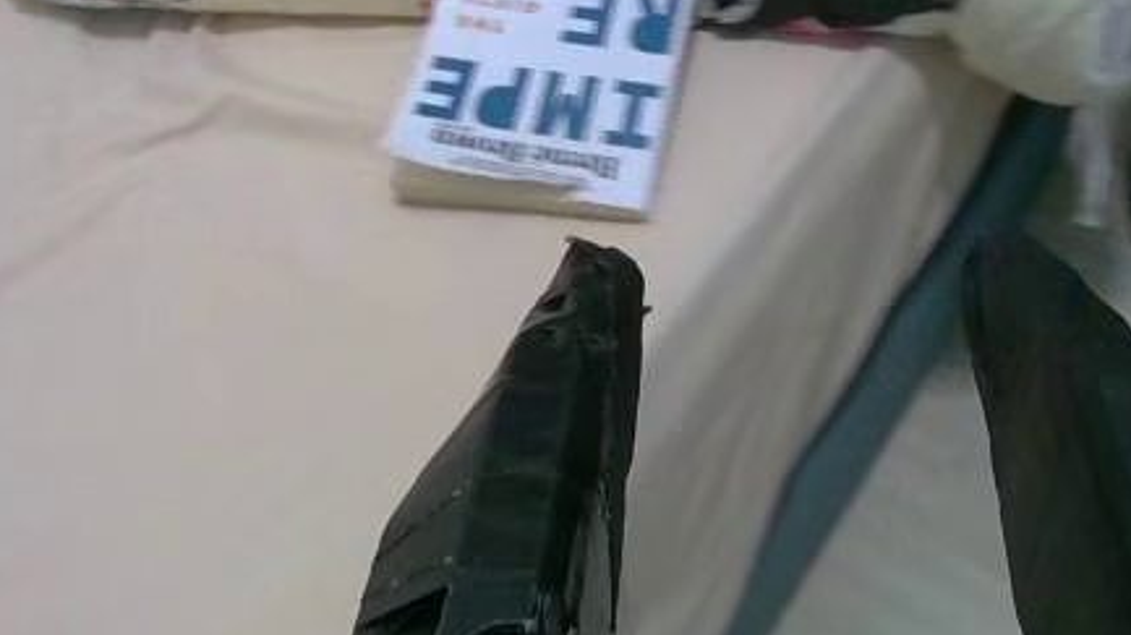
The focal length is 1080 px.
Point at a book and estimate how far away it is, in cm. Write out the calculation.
Pixel: (539, 100)
Edge pixels: (433, 23), (680, 82)
Span in the image = √((680 - 433)² + (82 - 23)²) = 254 px
Real span ≈ 14.4 cm
Distance = focal length × real span / span in the image = 1080 × 14.4 / 254 = 61.2 cm
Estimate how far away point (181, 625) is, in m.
0.435
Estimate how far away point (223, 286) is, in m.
0.557
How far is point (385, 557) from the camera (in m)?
0.072
